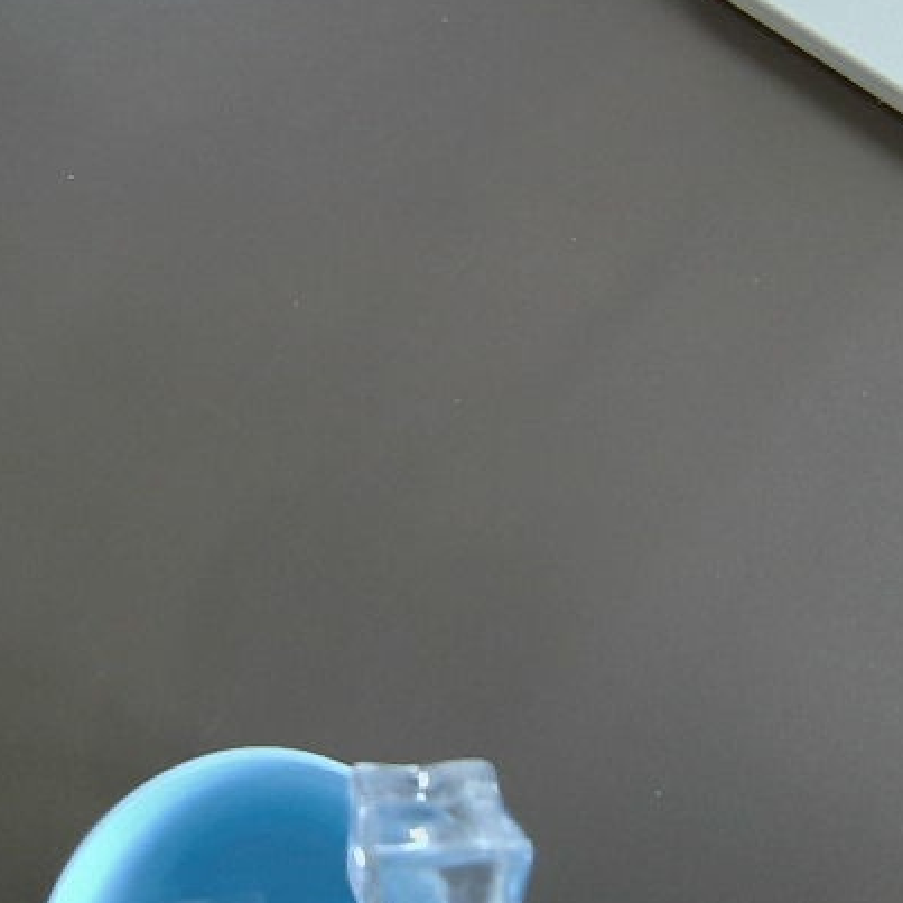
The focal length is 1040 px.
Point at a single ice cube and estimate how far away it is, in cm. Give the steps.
Position in the image: (440, 857)
Edge pixels: (348, 857), (532, 857)
Span in the image = 532 - 348 = 184 px
Real span ≈ 2.5 cm
Depth = focal length × real span / span in the image = 1040 × 2.5 / 184 = 14.1 cm
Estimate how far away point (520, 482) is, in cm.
29.6
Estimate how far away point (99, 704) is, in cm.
26.9
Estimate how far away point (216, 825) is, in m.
0.222
